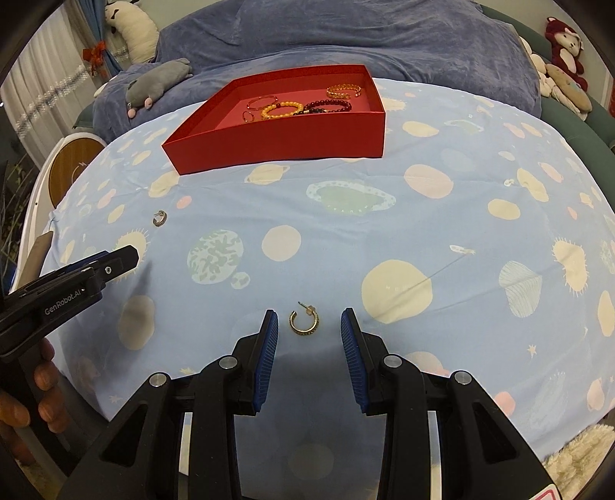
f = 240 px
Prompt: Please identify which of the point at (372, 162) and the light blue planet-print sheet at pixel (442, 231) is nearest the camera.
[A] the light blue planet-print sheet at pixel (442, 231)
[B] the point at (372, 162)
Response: A

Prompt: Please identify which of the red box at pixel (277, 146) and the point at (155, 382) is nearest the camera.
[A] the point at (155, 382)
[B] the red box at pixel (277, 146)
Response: A

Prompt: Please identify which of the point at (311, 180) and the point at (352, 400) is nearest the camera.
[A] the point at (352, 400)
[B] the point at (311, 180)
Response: A

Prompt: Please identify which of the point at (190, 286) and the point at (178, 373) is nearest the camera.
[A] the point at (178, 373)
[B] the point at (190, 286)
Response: A

